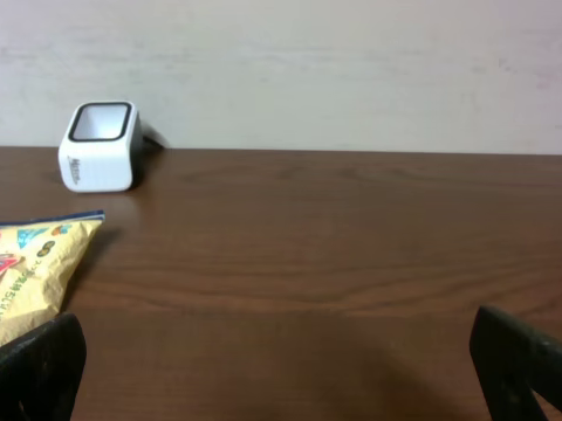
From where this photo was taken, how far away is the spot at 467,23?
about 49.9 cm
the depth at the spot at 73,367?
about 8.6 cm
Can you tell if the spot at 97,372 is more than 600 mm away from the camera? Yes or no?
no
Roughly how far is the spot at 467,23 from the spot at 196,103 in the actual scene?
about 38.4 cm
